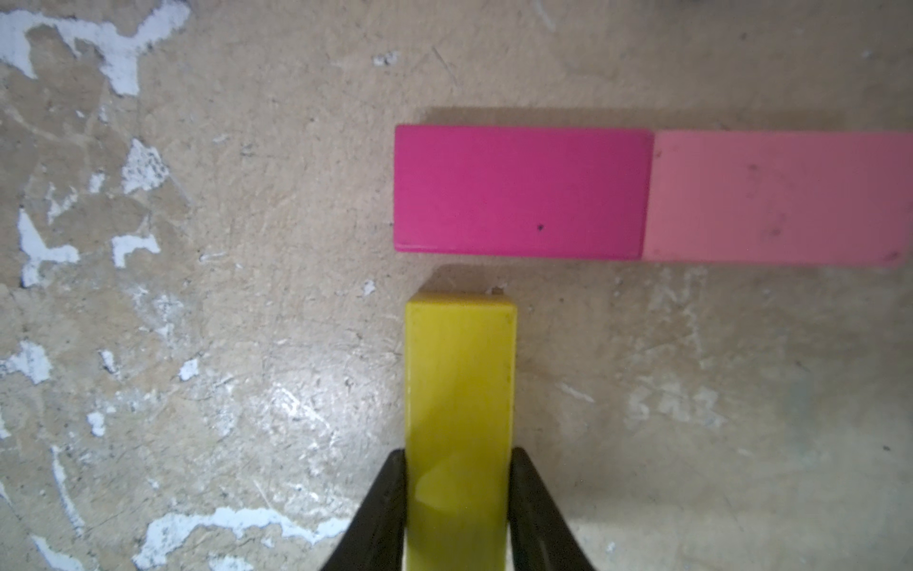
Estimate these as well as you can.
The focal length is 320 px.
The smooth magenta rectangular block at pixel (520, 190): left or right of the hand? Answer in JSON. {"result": "right"}
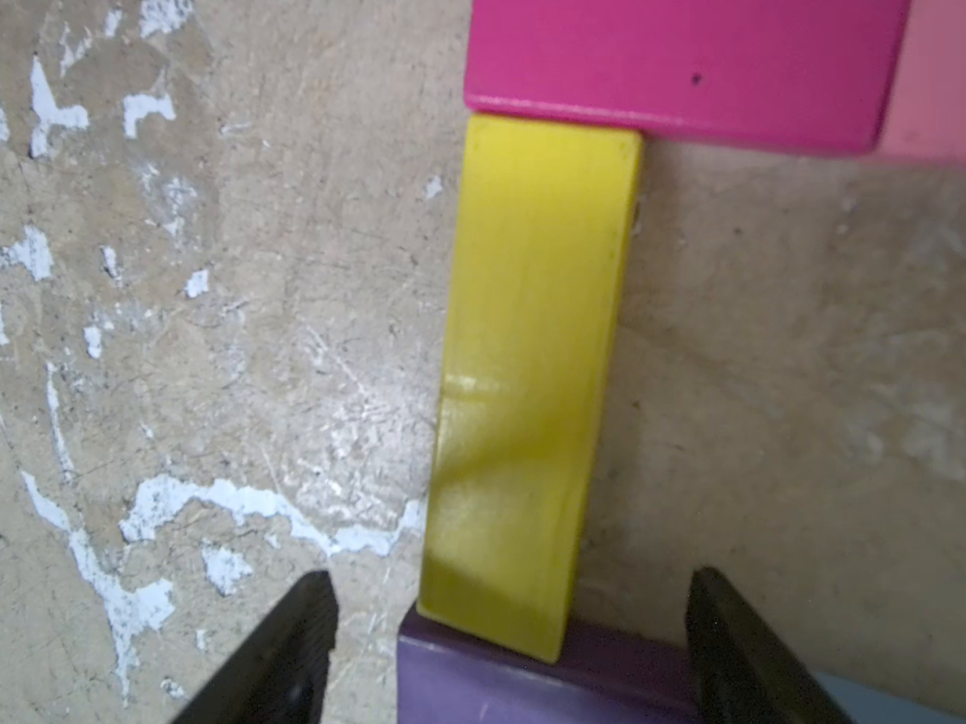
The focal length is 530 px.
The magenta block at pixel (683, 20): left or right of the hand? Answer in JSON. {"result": "right"}
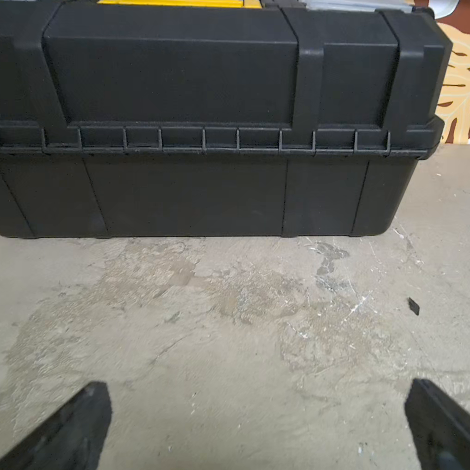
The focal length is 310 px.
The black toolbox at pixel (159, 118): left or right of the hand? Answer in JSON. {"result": "left"}
